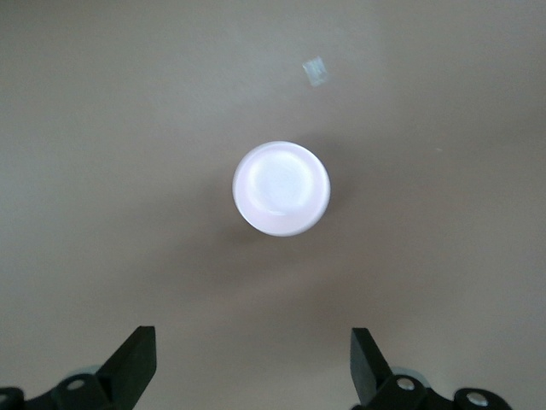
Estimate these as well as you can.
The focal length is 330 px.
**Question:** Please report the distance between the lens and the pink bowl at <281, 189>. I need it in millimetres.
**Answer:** 461mm

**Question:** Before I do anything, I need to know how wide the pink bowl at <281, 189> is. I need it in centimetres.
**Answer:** 13.0cm

